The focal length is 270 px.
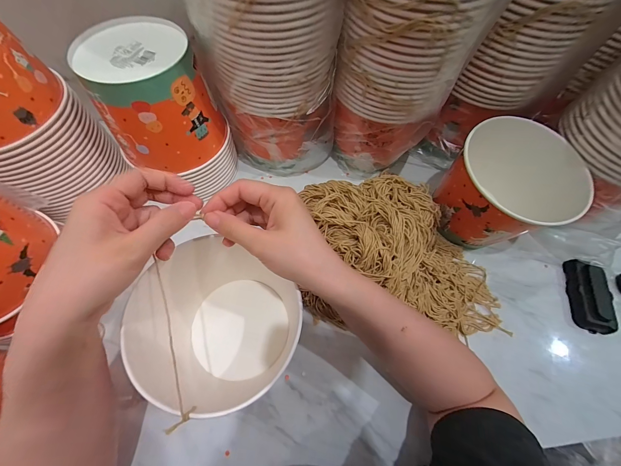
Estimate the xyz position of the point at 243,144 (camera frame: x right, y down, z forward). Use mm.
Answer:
(-112, -149, 457)

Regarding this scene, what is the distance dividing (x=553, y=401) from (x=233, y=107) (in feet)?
1.924

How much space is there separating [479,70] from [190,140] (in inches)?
16.13

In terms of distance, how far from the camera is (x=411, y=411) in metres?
0.344

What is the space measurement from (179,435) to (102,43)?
478 millimetres

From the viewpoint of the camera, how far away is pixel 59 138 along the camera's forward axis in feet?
1.135

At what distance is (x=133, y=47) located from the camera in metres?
0.330

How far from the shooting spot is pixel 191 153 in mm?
385

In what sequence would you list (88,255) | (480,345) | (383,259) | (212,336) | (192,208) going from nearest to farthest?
(88,255), (192,208), (383,259), (212,336), (480,345)

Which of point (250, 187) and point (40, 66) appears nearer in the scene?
point (250, 187)

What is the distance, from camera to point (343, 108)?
40.6cm

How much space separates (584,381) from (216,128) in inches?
23.77

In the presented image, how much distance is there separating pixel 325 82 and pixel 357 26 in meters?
0.076

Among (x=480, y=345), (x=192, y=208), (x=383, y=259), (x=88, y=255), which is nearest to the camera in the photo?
(x=88, y=255)

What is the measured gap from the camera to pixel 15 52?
0.962ft

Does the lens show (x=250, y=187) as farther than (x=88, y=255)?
Yes

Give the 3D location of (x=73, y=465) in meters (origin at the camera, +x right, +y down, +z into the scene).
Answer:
(-0.200, 0.196, 0.229)

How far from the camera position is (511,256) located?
448 mm

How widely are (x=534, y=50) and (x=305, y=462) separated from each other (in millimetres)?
570

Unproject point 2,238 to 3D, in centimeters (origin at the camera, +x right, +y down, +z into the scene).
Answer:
(-31.0, 0.6, 27.3)

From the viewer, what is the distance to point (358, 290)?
236 mm

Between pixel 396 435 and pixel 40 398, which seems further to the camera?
pixel 396 435

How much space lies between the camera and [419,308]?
36.8 centimetres
